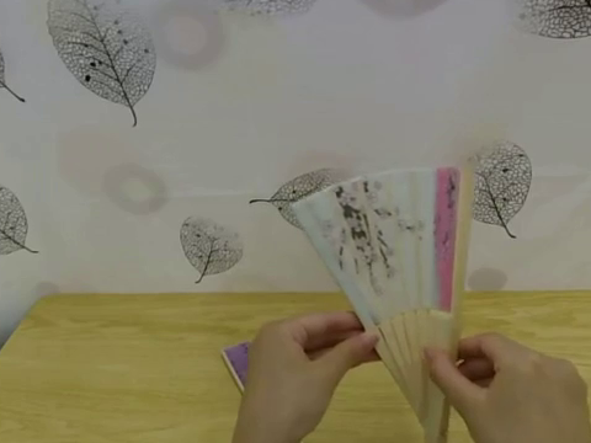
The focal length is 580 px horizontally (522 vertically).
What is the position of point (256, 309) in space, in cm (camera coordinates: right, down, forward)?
(-5.0, 12.1, 72.1)

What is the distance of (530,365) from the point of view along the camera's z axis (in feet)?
1.08

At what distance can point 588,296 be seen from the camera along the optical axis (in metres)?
0.69

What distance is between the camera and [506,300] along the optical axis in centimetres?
69.4

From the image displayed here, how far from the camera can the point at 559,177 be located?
613mm

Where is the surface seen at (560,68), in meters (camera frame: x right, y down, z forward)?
(0.240, -0.154, 0.543)

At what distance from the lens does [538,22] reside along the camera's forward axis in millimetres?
512

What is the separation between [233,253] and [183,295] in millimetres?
101

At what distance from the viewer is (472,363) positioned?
0.39 meters

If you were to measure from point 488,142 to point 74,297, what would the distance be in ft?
1.82

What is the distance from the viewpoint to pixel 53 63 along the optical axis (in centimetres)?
56.1

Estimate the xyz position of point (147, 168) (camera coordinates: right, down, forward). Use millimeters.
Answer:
(-166, -65, 639)

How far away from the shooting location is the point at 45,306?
75.5 cm

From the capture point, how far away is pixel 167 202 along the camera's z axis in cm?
66.8
